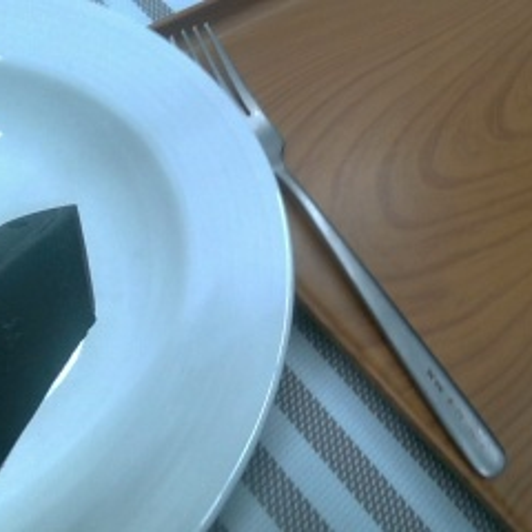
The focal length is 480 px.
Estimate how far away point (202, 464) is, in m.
0.115
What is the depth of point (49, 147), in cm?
16.8
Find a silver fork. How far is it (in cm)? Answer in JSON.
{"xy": [466, 428], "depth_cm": 15.6}
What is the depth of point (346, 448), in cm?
15.3
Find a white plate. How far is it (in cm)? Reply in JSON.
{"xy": [16, 107], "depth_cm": 16.6}
